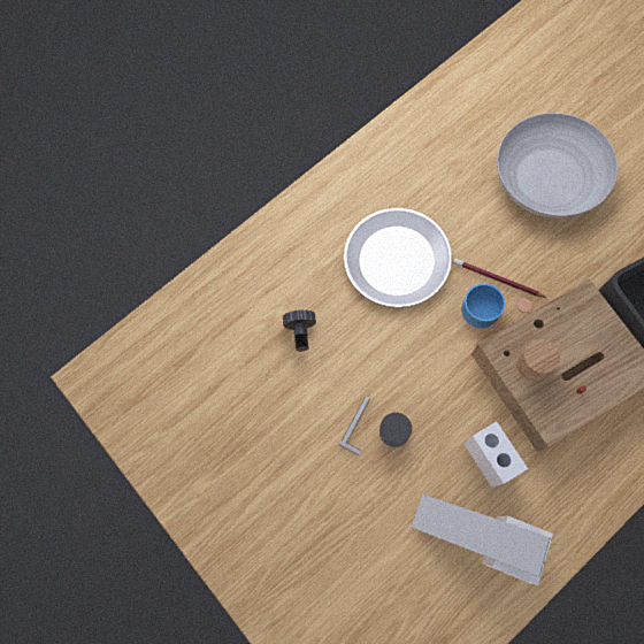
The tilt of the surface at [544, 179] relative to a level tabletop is 0 deg.
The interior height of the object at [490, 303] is 0.028 m.
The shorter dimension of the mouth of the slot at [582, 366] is 0.012 m.
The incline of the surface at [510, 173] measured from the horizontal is 30 deg.
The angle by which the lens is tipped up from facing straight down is 18 deg.
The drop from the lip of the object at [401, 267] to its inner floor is 0.015 m.
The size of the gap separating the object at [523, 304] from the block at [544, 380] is 0.011 m.
